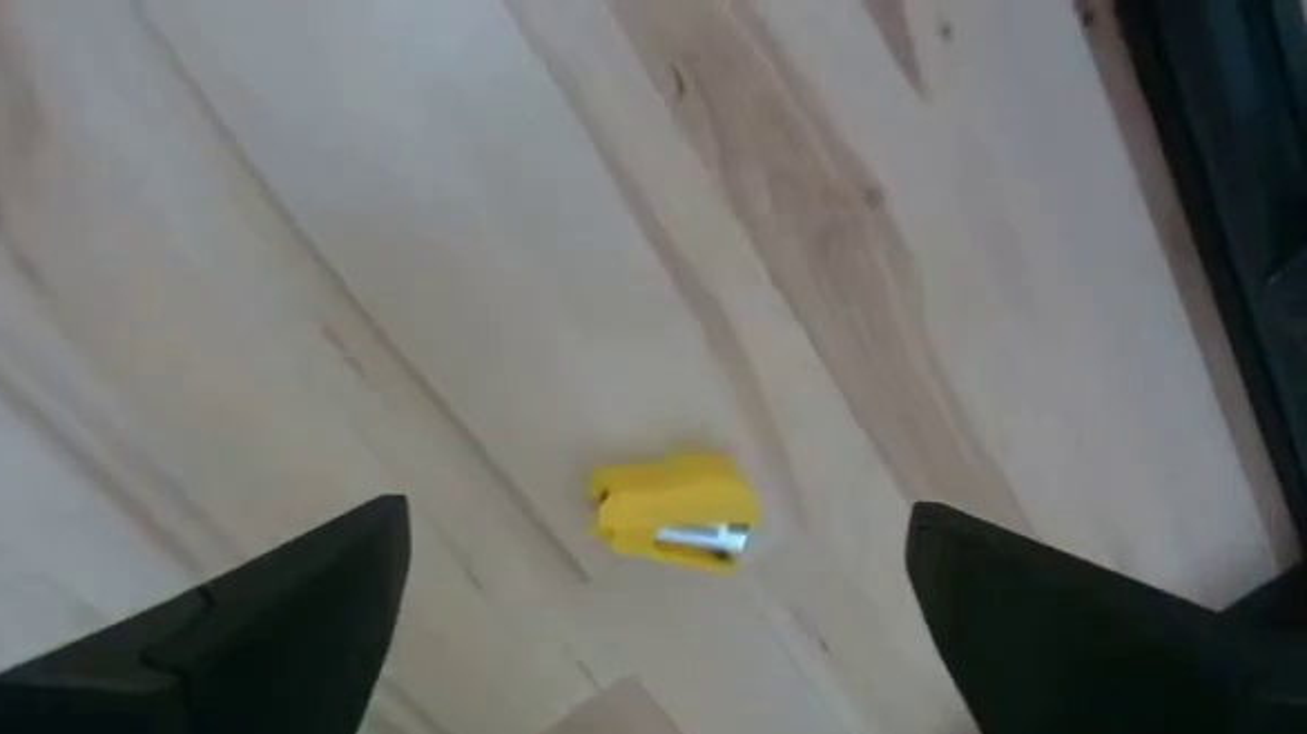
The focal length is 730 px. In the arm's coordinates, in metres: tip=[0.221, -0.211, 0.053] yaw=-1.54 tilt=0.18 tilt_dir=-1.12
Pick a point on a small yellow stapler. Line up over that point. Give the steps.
Small yellow stapler: at (679, 509)
Spot straight below the gripper: (597, 413)
Offset right in the image ≈ 0.016 m
Offset up in the image ≈ -0.020 m
Image right, in the arm's axes = (cos(yaw), sin(yaw)) = (cos(-1.54), sin(-1.54)) = (0.031, -1.000)
Image up, in the arm's axes = (-sin(yaw), cos(yaw)) = (1.000, 0.031)
Move = offset right × image right + offset up × image up = 0.016 × (0.031, -1.000) + (-0.020) × (1.000, 0.031) = (-0.020, -0.017) m
Goal = tip + move = (0.221, -0.211) + (-0.020, -0.017) = (0.201, -0.228) m
Length of the move = √((-0.020)² + (-0.017)²) = 0.026 m
Lined up before the move (within 0.02 m)? 0.026 ≥ 0.02, so no
